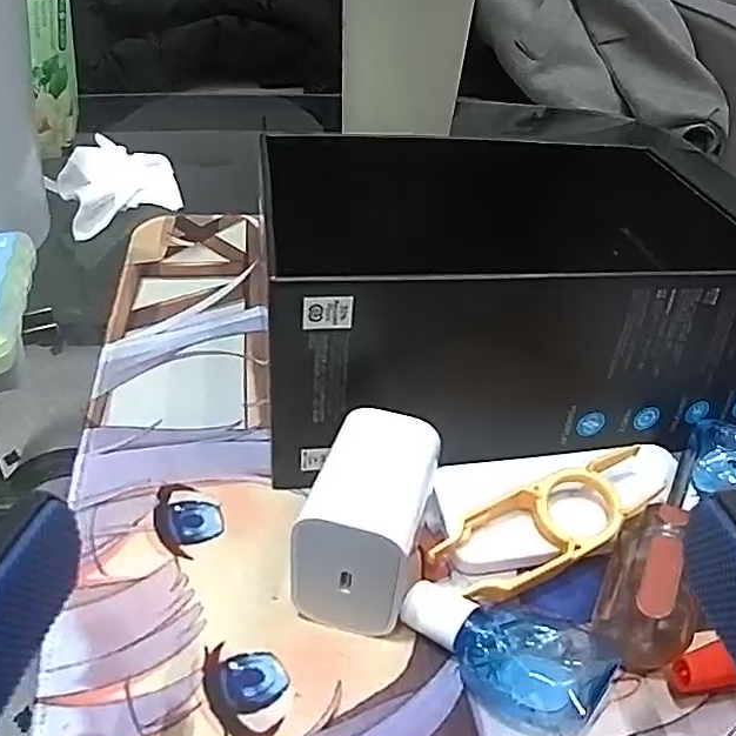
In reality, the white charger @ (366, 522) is 2.7 centimeters wide.
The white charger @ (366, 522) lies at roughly 15.3 centimeters from the camera.
